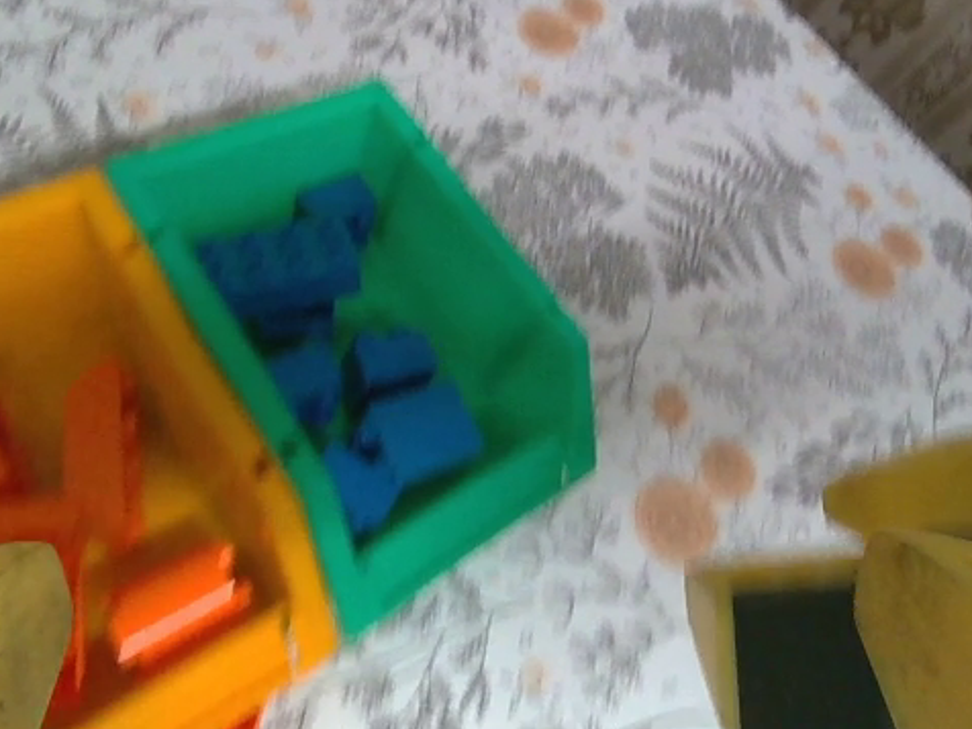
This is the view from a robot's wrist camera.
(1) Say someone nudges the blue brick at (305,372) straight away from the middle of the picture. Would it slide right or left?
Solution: Left
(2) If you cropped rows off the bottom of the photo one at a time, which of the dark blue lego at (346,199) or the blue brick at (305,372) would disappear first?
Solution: The blue brick
